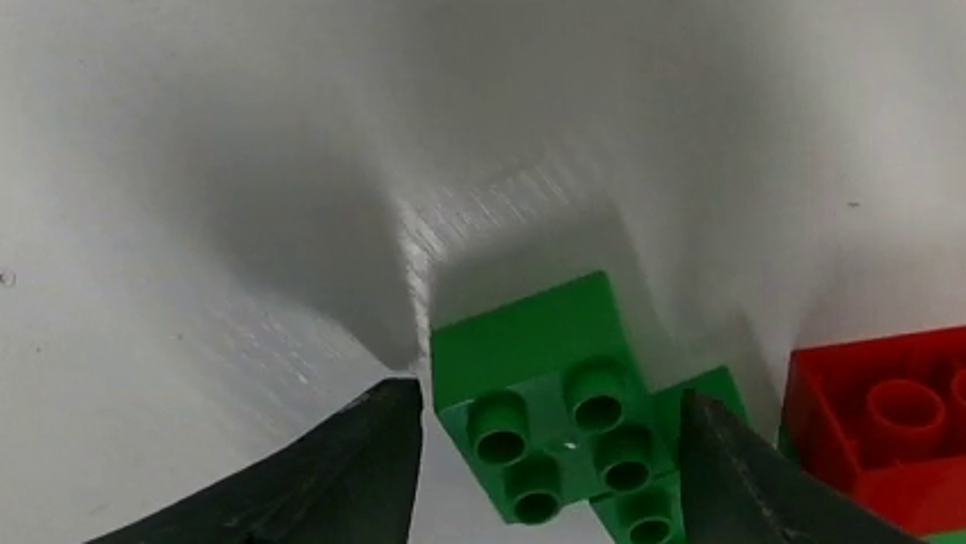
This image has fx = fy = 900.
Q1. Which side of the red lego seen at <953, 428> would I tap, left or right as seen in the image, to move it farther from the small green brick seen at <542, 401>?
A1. left

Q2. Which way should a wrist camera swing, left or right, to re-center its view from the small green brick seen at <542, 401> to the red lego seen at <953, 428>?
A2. right

